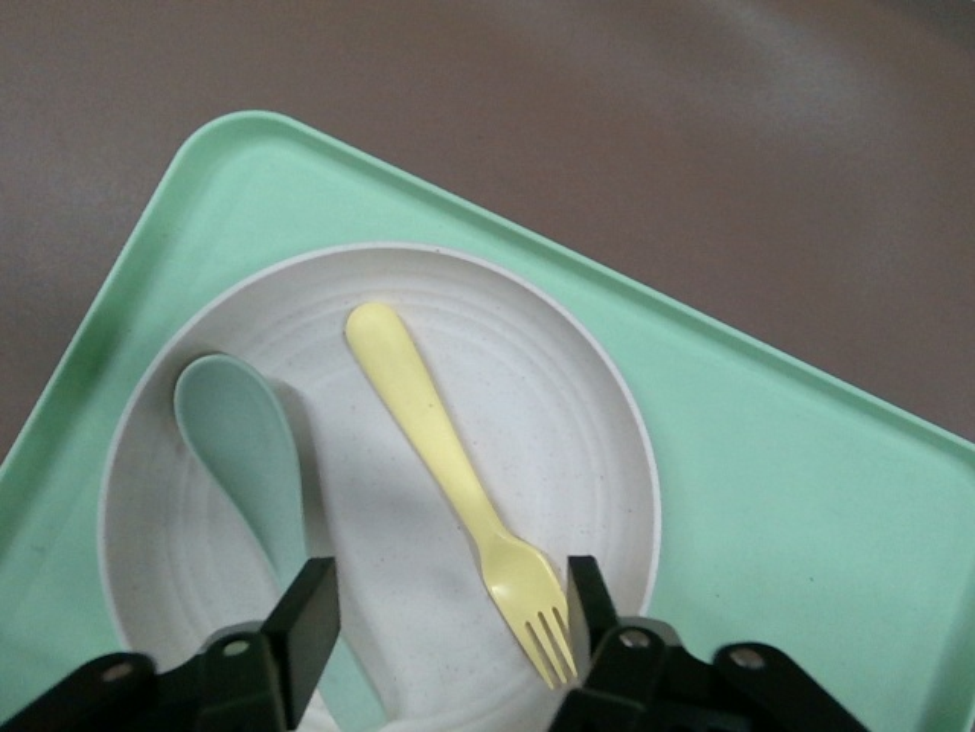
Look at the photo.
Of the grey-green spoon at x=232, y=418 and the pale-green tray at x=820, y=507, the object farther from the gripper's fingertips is the pale-green tray.
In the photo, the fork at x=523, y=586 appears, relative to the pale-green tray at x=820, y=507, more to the left.
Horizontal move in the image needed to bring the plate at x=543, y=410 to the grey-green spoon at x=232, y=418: left.
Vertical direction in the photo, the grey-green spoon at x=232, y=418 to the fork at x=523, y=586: down.
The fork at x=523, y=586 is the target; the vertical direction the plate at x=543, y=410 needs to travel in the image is down.
